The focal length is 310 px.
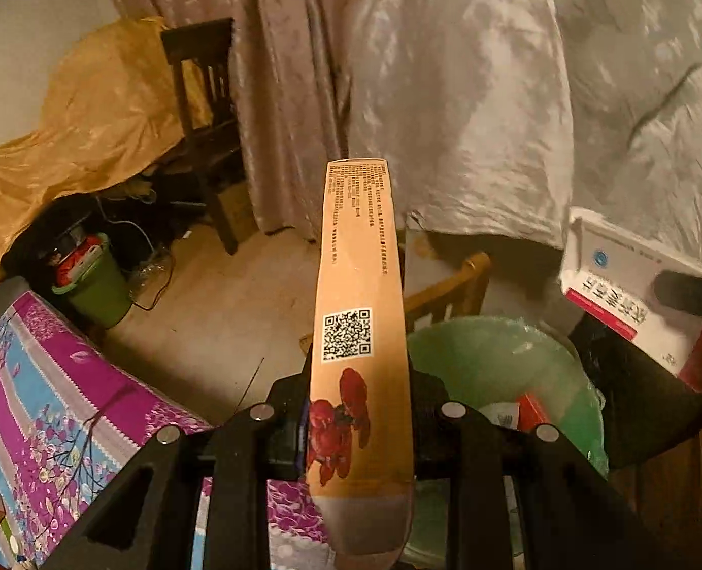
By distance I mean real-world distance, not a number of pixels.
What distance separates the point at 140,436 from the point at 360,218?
0.341 metres

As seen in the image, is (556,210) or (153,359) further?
(153,359)

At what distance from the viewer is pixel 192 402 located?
2.699 feet

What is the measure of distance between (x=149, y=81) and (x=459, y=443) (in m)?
1.476

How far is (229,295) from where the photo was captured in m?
1.120

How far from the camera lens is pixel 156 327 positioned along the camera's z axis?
3.366ft

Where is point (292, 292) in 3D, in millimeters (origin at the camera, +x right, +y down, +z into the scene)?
(-211, 28, 1102)

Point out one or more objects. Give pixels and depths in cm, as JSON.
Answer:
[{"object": "long tan carton", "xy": [358, 298], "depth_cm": 9.0}, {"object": "small green bin", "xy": [91, 278], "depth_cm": 88.0}]

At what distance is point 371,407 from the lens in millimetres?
71

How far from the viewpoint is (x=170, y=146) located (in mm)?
984

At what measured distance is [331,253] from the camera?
0.103 meters

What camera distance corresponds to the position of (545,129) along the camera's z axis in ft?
0.914

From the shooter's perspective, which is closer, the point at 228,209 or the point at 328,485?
the point at 328,485

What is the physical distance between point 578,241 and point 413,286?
55.2cm

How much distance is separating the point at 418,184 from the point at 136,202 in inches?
48.28

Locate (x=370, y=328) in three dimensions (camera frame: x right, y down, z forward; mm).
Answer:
(5, 12, 83)

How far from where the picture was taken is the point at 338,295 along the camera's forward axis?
0.301 feet
